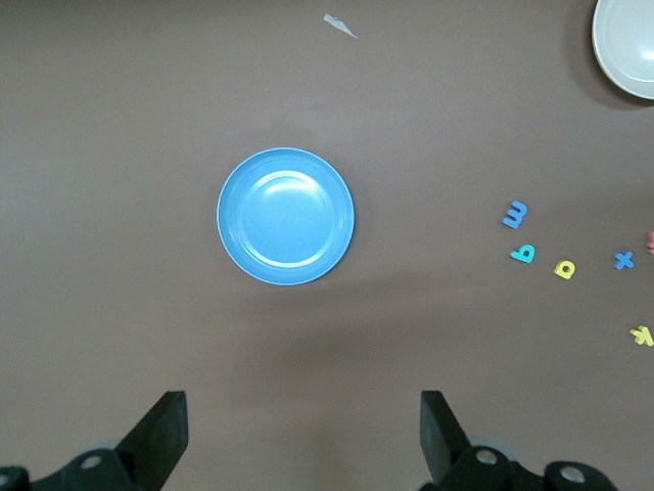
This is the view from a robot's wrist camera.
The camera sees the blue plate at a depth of 58.7 centimetres.
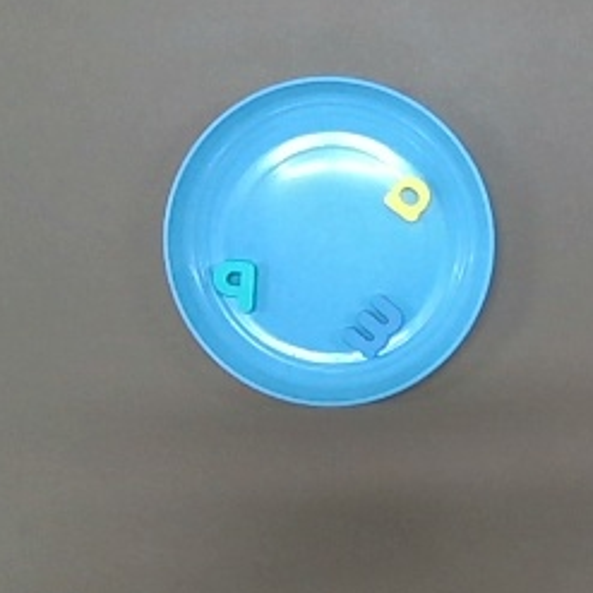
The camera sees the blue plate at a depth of 57.4 centimetres.
